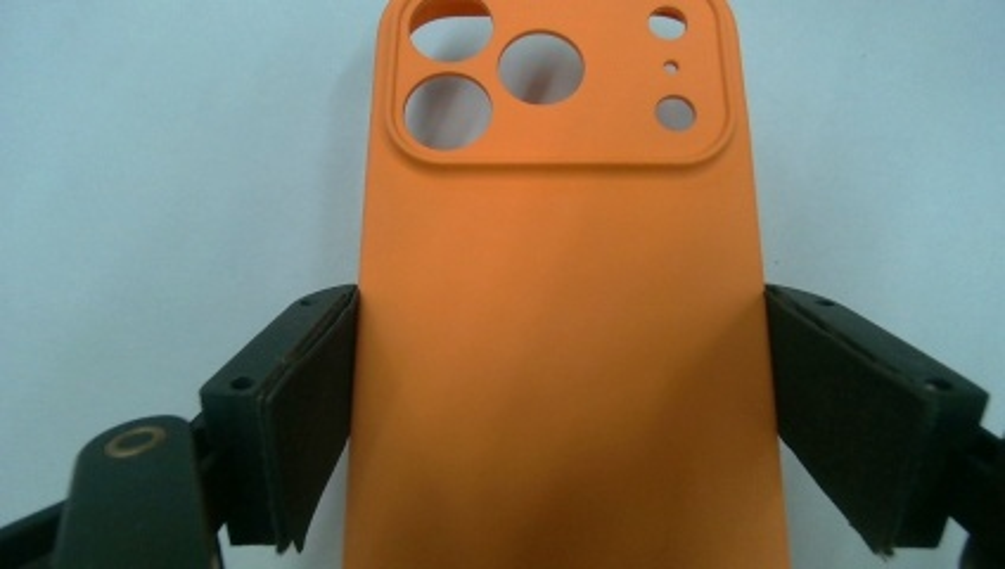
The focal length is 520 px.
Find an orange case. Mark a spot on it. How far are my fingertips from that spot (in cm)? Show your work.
Where the fingertips would meet: pixel (546, 318), depth ~ 11.4 cm
Orange case: pixel (567, 446), depth ~ 8.0 cm
Ahead = object depth - fingertip depth = 8.0 - 11.4 = -3.4 cm
Right of the fingertips ~ 0.0 cm
Down from the fingertips ~ 1.8 cm
Distance = sqrt(ahead**2 + right**2 + down**2) = sqrt((-3.4)**2 + 0.0**2 + 1.8**2) = 3.8 cm
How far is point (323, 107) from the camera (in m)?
0.13
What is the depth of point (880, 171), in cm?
12.4
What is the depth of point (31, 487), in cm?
11.1
